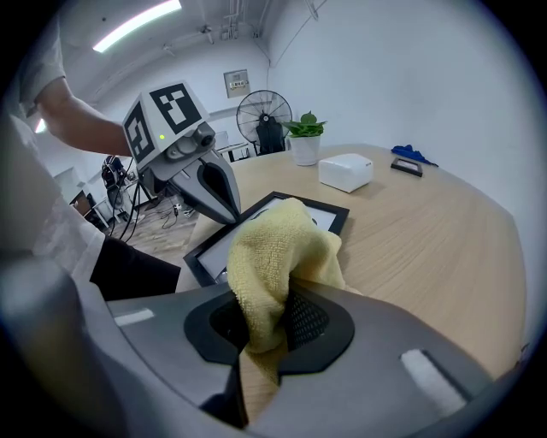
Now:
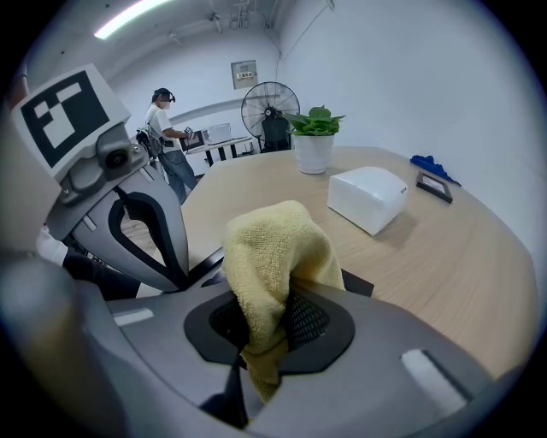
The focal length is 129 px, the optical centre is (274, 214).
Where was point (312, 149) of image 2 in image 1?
[306, 146]
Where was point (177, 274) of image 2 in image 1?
[234, 210]
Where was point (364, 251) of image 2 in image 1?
[344, 200]
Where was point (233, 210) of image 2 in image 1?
[254, 189]
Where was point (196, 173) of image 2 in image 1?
hidden
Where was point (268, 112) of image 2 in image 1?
[266, 118]
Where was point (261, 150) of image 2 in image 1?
[257, 154]
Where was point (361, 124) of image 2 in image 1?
[347, 124]
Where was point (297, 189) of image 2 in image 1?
[296, 175]
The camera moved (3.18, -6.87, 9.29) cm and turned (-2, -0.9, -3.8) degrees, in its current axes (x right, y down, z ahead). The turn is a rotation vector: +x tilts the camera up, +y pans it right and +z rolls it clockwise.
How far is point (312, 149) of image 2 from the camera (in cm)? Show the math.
Match in image 1: (306, 146)
Lens distortion: too large to triangulate
Depth ~ 27.7 cm
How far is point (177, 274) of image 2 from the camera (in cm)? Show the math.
Match in image 1: (234, 210)
Lens distortion: too large to triangulate
Depth ~ 9.3 cm
